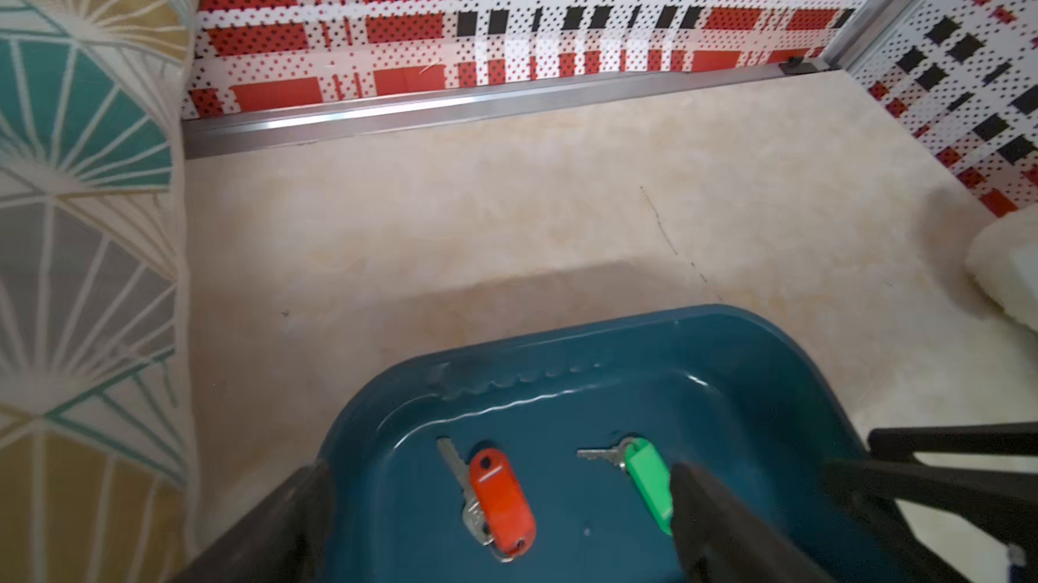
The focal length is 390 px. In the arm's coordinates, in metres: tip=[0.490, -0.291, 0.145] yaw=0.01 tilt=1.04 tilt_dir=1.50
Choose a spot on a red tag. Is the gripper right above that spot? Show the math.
Red tag: at (501, 507)
Where the gripper would land: (462, 507)
Error right in the picture ≈ 0.019 m
Error up in the picture ≈ -0.001 m
Picture right, in the arm's axes = (cos(yaw), sin(yaw)) = (cos(0.01), sin(0.01)) = (1.000, 0.010)
Picture up, in the arm's axes = (-sin(yaw), cos(yaw)) = (-0.010, 1.000)
Move = error right × picture right + error up × picture up = 0.019 × (1.000, 0.010) + (-0.001) × (-0.010, 1.000) = (0.019, -0.001) m
New position = tip + move = (0.490, -0.291) + (0.019, -0.001) = (0.509, -0.292) m
Length of the move = √(0.019² + (-0.001)²) = 0.019 m
Lined up (within 0.02 m)? 0.019 < 0.02, so yes
